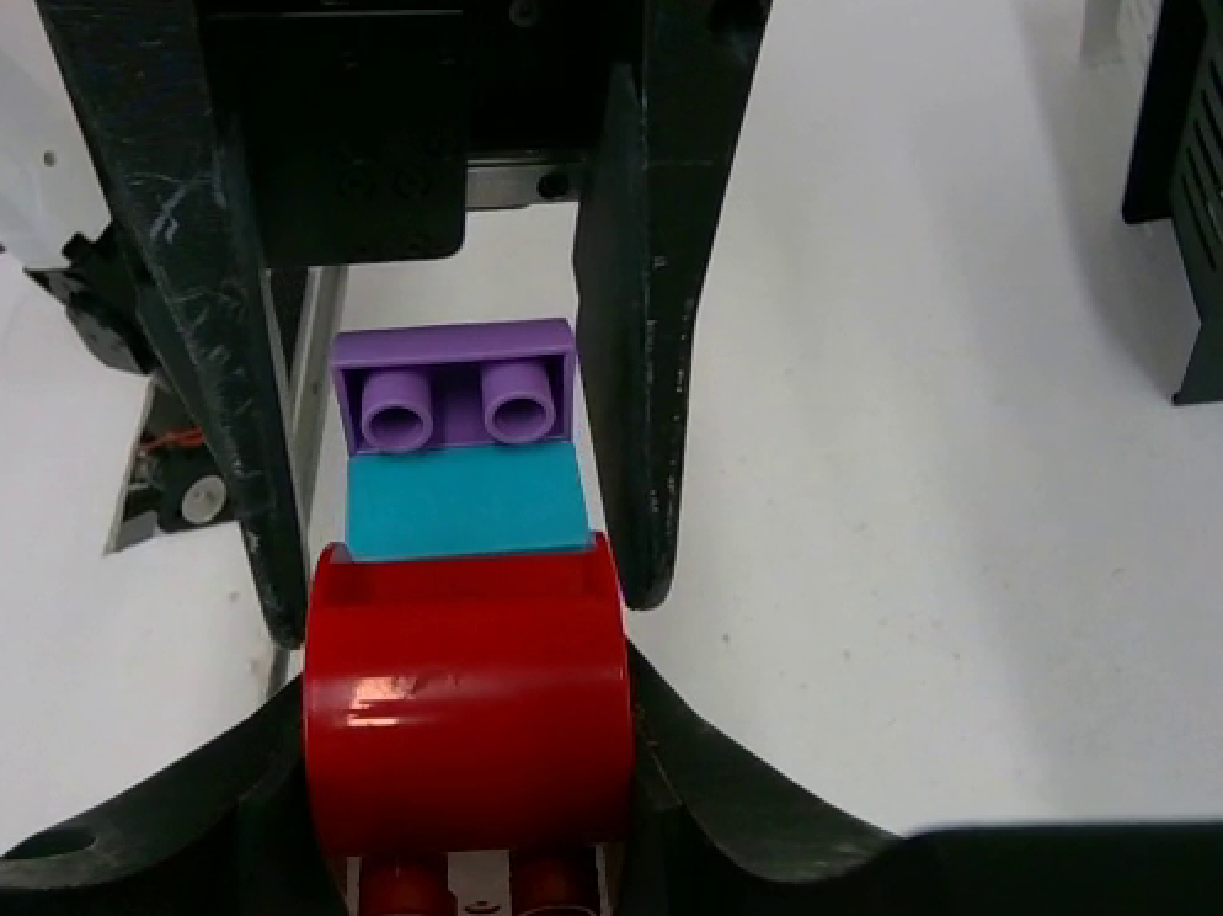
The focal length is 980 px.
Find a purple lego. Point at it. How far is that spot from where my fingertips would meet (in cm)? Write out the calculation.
Where the fingertips would meet: pixel (487, 655), depth: about 14.9 cm
Purple lego: pixel (426, 387), depth: about 13.1 cm
Forward = object depth - fingertip depth = 13.1 - 14.9 = -1.8 cm
Right of the fingertips: about -0.8 cm
Down from the fingertips: about -3.8 cm
Total distance = sqrt(forward^2 + right^2 + down^2) = sqrt((-1.8)^2 + (-0.8)^2 + (-3.8)^2) = 4.3 cm
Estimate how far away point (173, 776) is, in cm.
9.3
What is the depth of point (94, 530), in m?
0.584
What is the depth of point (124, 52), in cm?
11.6
